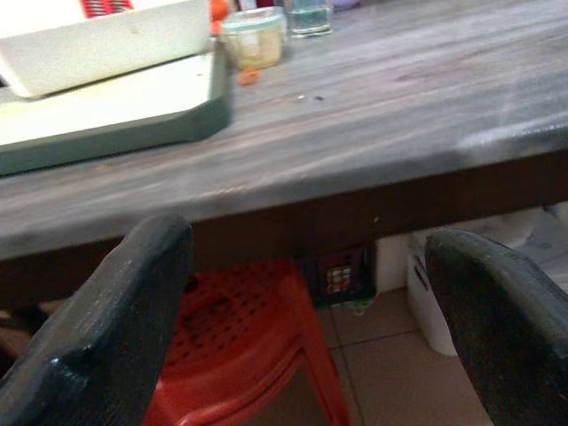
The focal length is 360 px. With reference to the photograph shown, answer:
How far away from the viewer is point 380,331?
0.927 meters

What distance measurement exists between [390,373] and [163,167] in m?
0.805

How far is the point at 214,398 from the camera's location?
1.317 feet

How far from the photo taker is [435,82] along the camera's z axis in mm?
260

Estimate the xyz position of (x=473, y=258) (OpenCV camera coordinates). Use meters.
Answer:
(0.042, 0.010, 0.080)

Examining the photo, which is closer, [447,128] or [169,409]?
[447,128]

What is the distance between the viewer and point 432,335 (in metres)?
0.847

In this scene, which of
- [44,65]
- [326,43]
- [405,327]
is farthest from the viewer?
[405,327]

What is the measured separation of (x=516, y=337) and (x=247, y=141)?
18.9 centimetres

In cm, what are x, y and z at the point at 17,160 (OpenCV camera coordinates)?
(-17.6, -3.4, 23.3)

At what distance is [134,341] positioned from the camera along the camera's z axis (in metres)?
0.066

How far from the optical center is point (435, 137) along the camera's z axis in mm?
199

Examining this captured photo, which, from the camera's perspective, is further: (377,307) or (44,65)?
(377,307)

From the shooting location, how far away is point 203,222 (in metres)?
0.191

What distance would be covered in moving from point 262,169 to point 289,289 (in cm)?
30.0

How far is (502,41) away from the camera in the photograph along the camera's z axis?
1.032 ft

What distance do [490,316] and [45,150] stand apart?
261 millimetres

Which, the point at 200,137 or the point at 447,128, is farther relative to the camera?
the point at 200,137

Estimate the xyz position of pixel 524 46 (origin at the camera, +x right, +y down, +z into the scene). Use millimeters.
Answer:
(196, -137, 295)

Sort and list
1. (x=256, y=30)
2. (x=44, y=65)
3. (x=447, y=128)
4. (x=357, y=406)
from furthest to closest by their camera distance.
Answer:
(x=357, y=406) > (x=256, y=30) > (x=44, y=65) > (x=447, y=128)

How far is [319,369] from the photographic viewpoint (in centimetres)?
54.8

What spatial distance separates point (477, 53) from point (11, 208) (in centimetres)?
35.6

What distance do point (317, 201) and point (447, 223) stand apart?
0.093 meters
